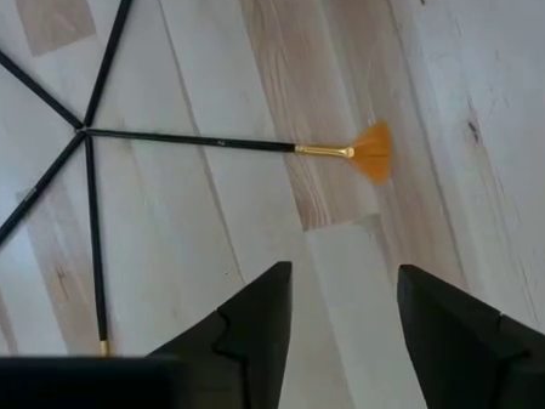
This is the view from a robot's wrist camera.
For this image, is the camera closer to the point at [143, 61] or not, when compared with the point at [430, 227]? No
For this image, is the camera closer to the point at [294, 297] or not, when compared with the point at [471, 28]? No
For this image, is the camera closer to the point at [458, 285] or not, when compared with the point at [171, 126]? Yes
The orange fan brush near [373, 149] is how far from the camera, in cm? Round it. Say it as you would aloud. Twenty-one centimetres
